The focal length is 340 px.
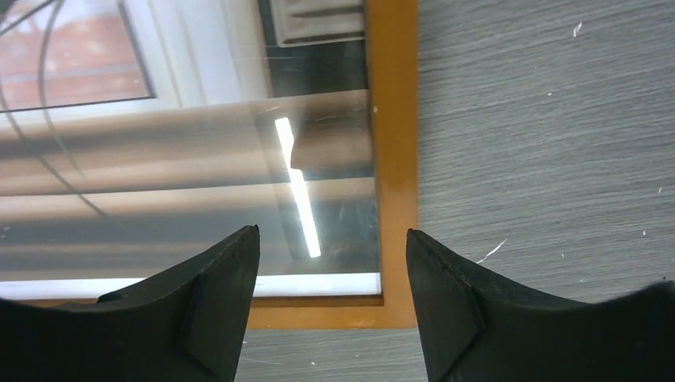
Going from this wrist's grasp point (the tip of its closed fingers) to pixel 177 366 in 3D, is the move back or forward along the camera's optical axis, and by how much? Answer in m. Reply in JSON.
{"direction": "back", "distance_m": 0.076}

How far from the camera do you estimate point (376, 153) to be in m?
0.173

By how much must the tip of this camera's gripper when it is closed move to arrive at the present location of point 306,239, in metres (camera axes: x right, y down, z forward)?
(-0.016, 0.011, 0.063)

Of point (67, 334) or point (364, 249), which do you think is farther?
point (364, 249)

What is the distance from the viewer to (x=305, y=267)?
22.2 cm

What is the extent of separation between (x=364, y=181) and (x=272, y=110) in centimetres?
6.2

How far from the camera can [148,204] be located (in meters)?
0.211

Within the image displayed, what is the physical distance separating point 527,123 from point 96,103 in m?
0.223

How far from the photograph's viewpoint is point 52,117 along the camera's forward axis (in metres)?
0.189

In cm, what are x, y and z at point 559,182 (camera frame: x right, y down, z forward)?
(11.6, -0.6, 17.8)

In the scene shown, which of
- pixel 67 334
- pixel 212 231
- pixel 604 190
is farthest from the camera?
pixel 212 231

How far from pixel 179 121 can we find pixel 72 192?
0.093 m

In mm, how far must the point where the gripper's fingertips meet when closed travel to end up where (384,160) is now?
49

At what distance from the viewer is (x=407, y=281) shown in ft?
0.679

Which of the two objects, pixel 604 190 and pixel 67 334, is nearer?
pixel 67 334

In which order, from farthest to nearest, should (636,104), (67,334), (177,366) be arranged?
(636,104) > (177,366) > (67,334)

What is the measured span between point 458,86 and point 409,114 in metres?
0.027

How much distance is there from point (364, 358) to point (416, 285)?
15.9 cm

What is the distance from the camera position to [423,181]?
0.186m

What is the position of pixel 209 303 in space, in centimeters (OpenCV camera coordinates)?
(-3.4, 2.9, 9.1)

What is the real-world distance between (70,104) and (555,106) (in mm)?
250

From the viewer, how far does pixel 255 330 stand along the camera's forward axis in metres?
0.256

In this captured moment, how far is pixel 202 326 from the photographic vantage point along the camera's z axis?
87mm

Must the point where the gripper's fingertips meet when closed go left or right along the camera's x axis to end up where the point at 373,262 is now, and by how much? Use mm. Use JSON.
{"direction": "right", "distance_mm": 25}

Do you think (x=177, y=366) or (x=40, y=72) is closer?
(x=177, y=366)

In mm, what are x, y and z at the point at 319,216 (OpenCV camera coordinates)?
(-10, 14, 204)

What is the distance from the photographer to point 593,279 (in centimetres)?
20.3
